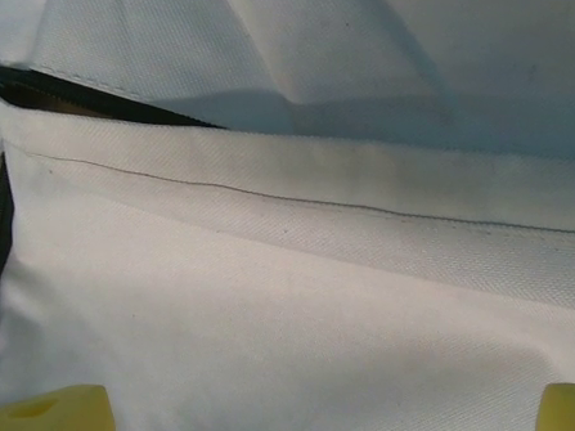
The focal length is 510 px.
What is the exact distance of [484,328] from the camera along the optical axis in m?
0.17

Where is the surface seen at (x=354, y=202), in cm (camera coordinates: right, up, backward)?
(1.9, 0.4, -14.1)

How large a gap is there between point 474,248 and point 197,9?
0.11 metres

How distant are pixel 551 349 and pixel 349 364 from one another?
0.07 m

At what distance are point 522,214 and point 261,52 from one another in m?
0.09

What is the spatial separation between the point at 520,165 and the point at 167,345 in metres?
0.16

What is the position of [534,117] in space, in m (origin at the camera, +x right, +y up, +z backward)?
(0.069, 0.027, -0.136)

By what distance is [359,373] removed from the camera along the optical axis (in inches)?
7.49

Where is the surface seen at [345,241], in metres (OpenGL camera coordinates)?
(0.017, -0.007, -0.143)

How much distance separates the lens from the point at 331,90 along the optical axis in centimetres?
15.1

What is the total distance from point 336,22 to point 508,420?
0.481 feet

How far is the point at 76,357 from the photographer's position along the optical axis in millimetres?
236

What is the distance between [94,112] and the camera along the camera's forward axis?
0.15 meters

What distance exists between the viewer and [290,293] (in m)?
0.20

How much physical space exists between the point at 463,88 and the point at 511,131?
0.060ft

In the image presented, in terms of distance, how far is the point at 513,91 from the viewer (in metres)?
0.14

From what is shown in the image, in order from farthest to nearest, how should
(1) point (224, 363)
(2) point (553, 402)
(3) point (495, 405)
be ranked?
(1) point (224, 363)
(3) point (495, 405)
(2) point (553, 402)

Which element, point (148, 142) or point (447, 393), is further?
point (447, 393)

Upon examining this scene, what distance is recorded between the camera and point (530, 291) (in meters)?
0.13

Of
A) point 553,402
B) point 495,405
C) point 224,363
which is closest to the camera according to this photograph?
point 553,402

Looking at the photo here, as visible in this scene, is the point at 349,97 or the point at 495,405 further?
the point at 495,405

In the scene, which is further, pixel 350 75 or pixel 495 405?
pixel 495 405

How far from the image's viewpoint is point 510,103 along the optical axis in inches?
5.39
